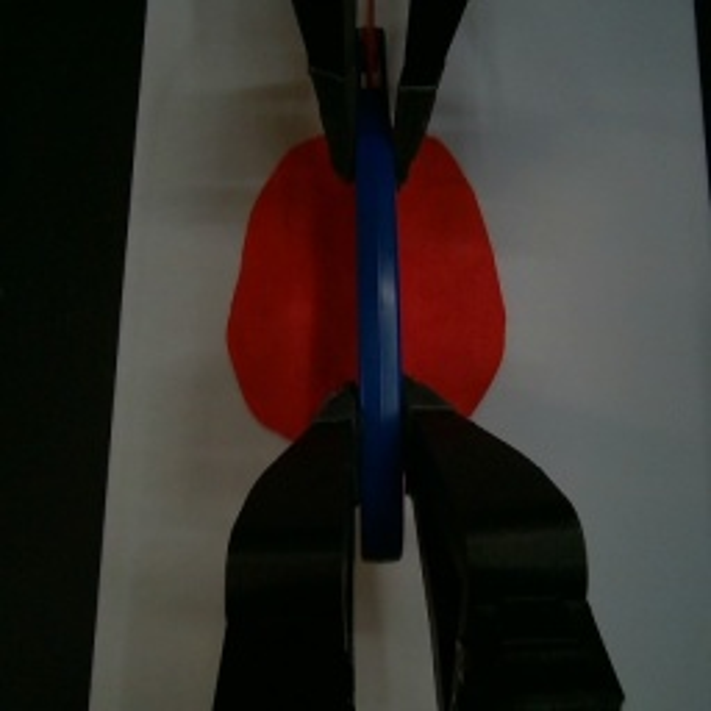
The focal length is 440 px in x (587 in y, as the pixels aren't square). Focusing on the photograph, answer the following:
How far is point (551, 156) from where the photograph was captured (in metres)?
0.185

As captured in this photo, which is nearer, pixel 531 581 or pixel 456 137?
pixel 531 581

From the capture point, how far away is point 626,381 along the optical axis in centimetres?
17.1

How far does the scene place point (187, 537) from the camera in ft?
0.592

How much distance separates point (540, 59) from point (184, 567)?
0.226 metres

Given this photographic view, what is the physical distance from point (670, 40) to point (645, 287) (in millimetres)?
87

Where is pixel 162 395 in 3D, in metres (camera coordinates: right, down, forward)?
(-0.084, 0.013, 0.189)

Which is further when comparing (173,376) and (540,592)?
(173,376)

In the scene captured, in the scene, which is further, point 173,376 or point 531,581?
point 173,376

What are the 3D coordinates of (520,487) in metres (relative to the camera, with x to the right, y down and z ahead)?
(0.031, 0.018, 0.082)

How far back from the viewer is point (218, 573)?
178 millimetres

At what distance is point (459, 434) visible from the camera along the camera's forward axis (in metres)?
0.102

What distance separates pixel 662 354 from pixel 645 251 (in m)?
0.032

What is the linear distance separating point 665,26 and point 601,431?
13.8cm

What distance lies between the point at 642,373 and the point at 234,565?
0.547ft

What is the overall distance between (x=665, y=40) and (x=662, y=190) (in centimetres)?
5.4

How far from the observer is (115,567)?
0.592ft

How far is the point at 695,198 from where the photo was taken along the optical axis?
0.580 feet

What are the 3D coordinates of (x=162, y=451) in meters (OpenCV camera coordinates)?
(-0.082, 0.030, 0.185)

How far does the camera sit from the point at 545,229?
18.0 cm

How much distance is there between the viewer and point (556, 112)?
0.618 feet
